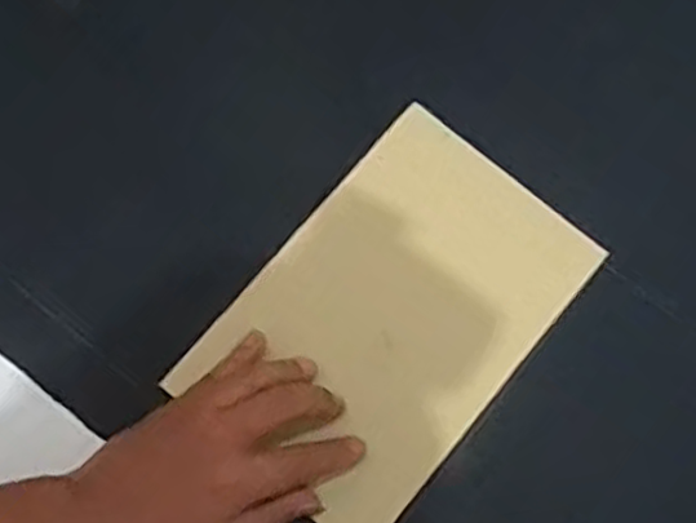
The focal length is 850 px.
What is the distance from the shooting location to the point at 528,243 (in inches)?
20.04

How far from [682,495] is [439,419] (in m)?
0.15

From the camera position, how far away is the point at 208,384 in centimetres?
46.0

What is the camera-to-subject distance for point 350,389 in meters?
0.48

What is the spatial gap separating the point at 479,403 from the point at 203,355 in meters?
0.16

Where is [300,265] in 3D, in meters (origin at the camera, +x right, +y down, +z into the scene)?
(-0.028, 0.002, 0.497)

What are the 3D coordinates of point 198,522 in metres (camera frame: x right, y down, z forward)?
(-0.074, 0.129, 0.419)

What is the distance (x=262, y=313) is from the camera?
487 millimetres

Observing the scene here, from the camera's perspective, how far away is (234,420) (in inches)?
17.11

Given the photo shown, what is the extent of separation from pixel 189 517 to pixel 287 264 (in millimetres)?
154

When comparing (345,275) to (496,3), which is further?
(496,3)

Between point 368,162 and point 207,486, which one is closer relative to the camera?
point 207,486

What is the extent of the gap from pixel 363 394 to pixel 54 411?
17.7 centimetres

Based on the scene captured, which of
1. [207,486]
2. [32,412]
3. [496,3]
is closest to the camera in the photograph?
[207,486]

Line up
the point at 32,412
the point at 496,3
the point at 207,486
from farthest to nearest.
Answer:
1. the point at 496,3
2. the point at 32,412
3. the point at 207,486

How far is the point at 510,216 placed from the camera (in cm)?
51.4

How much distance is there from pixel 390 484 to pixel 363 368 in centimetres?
6.7

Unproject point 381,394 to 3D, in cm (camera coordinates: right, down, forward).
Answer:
(1.9, 7.6, 48.5)

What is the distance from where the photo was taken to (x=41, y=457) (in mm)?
477

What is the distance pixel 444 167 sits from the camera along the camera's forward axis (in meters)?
0.52

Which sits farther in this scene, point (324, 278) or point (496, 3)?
point (496, 3)

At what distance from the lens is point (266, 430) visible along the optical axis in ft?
1.43

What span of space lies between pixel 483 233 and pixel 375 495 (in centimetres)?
16.7
